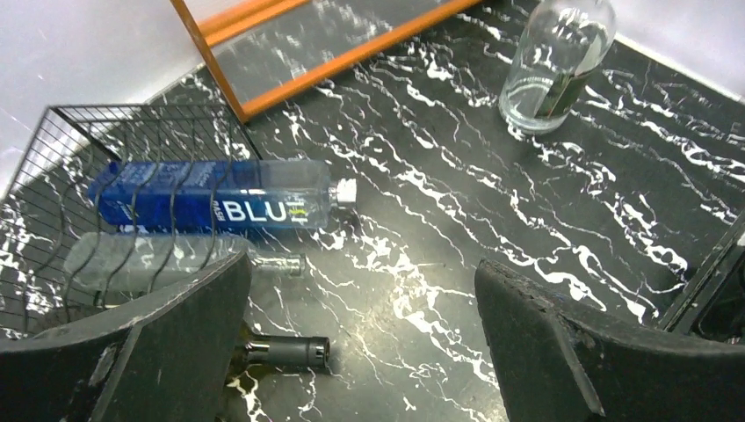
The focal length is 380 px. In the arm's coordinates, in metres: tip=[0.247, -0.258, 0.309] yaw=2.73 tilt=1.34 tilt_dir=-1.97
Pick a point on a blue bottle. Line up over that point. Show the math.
Blue bottle: at (275, 193)
Going straight down, the gripper lands at: (376, 351)
Offset right in the image ≈ -0.104 m
Offset up in the image ≈ 0.152 m
Image right, in the arm's axes = (cos(yaw), sin(yaw)) = (cos(2.73), sin(2.73)) = (-0.916, 0.400)
Image up, in the arm's axes = (-sin(yaw), cos(yaw)) = (-0.400, -0.916)
Move = offset right · image right + offset up · image up = -0.104 · (-0.916, 0.400) + 0.152 · (-0.400, -0.916) = (0.034, -0.181) m
Goal = tip + move = (0.247, -0.258) + (0.034, -0.181) = (0.281, -0.439) m
Length of the move = √(0.034² + (-0.181)²) = 0.184 m
Lined up before moving (within 0.02 m)? 0.184 ≥ 0.02, so no
